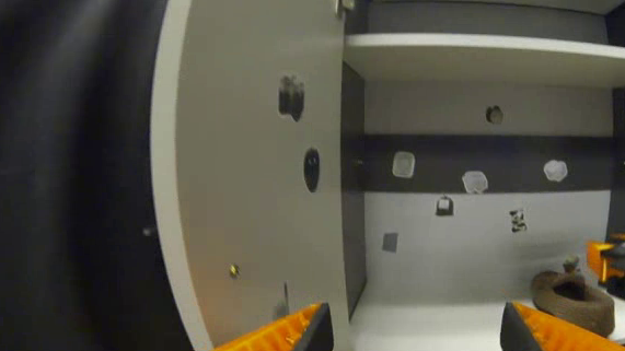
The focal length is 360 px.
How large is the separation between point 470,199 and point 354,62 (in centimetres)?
36.3

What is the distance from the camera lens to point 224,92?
0.17 metres

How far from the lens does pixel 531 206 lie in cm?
56.7

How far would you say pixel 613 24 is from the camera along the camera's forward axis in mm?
413

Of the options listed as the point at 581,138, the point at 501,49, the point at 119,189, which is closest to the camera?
the point at 501,49

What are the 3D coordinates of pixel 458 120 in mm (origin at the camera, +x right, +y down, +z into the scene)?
(261, -113, 586)

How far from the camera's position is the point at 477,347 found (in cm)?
45.7

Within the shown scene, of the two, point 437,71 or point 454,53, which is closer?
point 454,53

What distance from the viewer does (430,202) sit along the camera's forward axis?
631mm

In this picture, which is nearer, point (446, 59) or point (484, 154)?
point (446, 59)

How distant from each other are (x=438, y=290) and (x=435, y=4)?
64.9 cm

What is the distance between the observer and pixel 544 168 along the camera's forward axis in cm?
54.7

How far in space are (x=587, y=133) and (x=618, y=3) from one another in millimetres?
296

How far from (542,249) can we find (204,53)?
697mm

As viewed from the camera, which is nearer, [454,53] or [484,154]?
[454,53]

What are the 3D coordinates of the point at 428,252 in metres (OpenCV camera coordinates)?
(0.222, 0.176, 0.650)

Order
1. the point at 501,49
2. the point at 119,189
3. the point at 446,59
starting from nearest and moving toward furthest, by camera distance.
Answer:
1. the point at 501,49
2. the point at 446,59
3. the point at 119,189

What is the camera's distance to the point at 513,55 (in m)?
0.34

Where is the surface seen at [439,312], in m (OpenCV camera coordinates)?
(0.226, 0.305, 0.597)

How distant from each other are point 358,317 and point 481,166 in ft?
1.30

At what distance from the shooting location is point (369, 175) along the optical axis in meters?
0.66

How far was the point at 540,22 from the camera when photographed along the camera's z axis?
0.50 metres

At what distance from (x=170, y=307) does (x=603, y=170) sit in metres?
0.99
